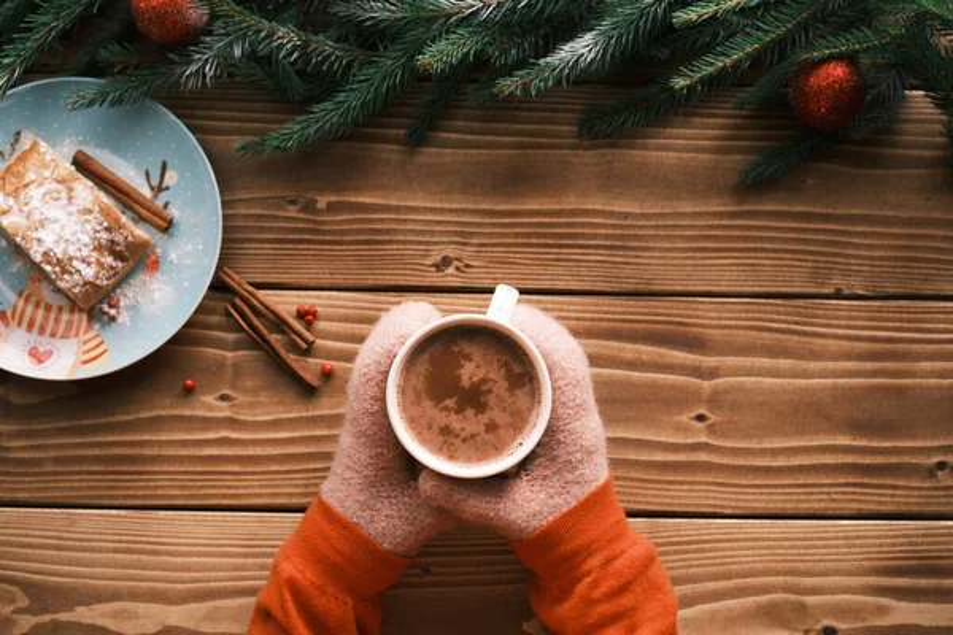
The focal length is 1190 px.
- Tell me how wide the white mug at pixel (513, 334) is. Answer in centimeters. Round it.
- 10 cm
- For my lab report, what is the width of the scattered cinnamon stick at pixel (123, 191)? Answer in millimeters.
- 13 mm
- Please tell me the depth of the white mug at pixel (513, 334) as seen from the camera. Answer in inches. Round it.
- 27 in
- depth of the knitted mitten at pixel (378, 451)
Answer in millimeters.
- 734 mm
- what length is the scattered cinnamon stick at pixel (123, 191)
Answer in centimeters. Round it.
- 8 cm
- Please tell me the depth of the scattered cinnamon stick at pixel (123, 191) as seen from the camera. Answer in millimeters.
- 778 mm
